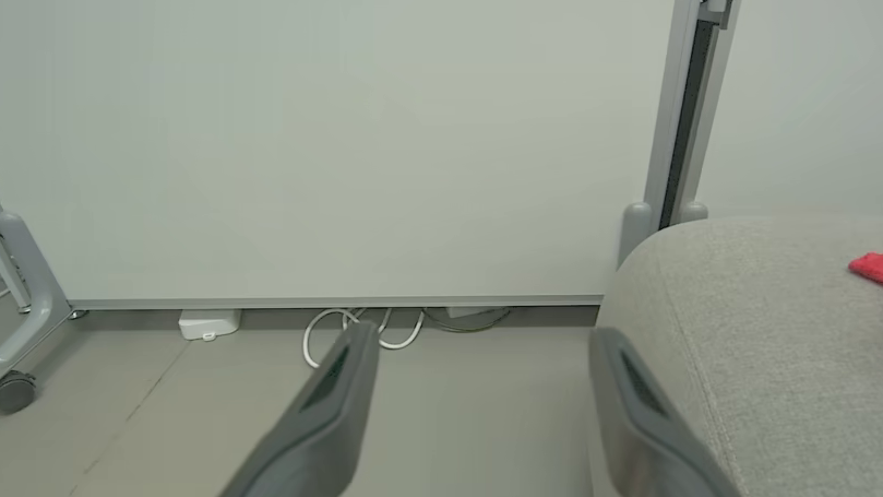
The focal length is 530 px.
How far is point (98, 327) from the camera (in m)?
0.95
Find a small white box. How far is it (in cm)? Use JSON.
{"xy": [203, 323], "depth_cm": 91.5}
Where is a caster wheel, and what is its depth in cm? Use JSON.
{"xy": [9, 394], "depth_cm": 77.0}
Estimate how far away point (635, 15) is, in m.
0.63
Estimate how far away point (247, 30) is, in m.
0.64
